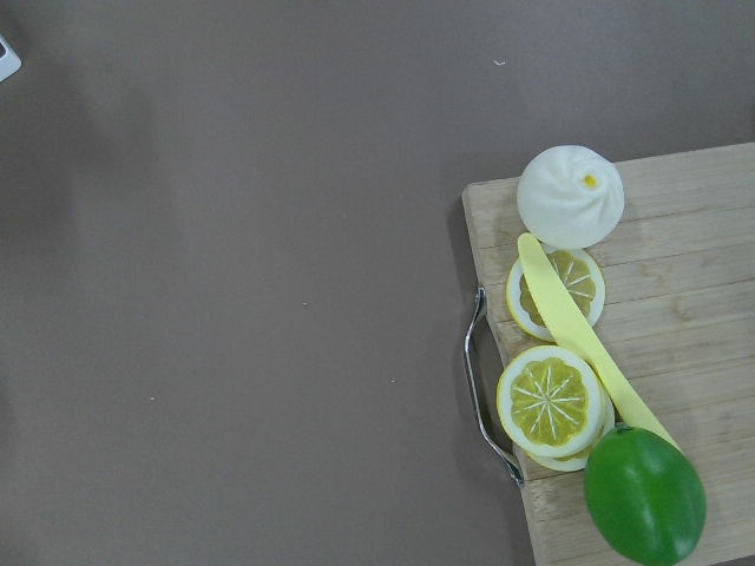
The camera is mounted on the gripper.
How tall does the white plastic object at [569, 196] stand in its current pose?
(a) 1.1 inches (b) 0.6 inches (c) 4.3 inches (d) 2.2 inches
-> (d) 2.2 inches
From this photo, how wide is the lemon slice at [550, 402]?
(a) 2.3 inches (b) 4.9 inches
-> (a) 2.3 inches
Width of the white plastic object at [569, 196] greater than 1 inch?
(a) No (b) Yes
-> (b) Yes
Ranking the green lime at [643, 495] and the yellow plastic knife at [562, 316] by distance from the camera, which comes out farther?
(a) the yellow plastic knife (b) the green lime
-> (a) the yellow plastic knife
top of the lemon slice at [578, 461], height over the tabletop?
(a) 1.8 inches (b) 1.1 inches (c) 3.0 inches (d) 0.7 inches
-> (b) 1.1 inches
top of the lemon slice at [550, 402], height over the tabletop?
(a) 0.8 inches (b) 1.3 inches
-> (b) 1.3 inches
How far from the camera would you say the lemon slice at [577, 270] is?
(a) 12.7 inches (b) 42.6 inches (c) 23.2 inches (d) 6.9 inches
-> (a) 12.7 inches
